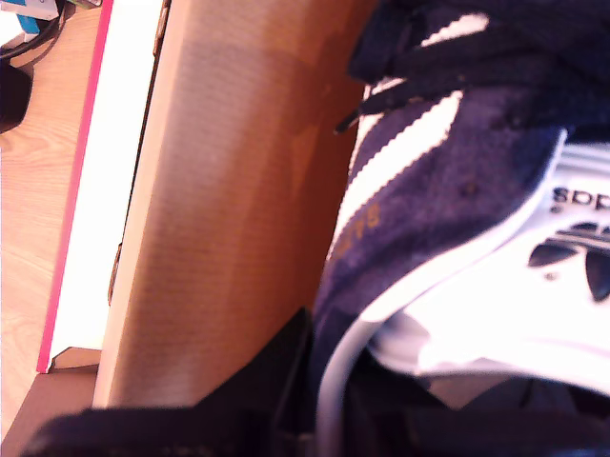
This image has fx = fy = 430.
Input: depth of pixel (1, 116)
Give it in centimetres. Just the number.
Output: 45.6
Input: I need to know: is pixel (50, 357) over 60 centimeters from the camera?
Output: No
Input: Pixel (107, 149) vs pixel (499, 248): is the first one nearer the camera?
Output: No
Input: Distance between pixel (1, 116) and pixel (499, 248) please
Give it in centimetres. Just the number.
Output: 53.6
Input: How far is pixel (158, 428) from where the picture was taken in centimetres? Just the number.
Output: 5.4
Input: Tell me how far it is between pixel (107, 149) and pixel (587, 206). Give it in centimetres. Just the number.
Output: 29.6
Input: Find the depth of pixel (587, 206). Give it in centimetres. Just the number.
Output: 7.4
